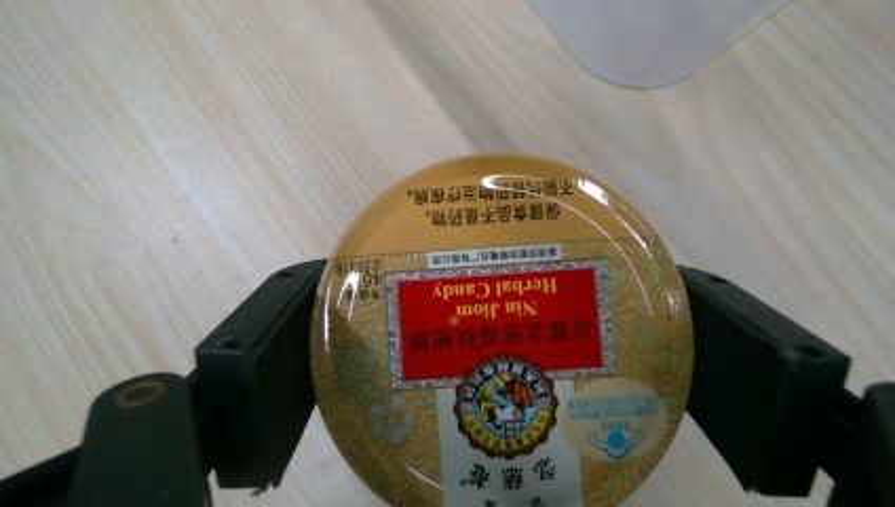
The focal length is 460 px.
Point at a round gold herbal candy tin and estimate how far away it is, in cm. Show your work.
Location: (501, 343)
Edges: (313, 329), (691, 329)
Span in pixels = 691 − 313 = 378 px
True span ≈ 6.2 cm
Depth = focal length × true span ÷ span in pixels = 460 × 6.2 ÷ 378 = 7.5 cm
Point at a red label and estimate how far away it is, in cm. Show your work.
Location: (513, 313)
Edges: (399, 331), (599, 318)
Span in pixels = √((599 − 399)² + (331 − 318)²) = 200 px
True span ≈ 3.2 cm
Depth = focal length × true span ÷ span in pixels = 460 × 3.2 ÷ 200 = 7.4 cm
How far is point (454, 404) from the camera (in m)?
0.072
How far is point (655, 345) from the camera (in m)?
0.073
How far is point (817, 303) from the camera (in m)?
0.147
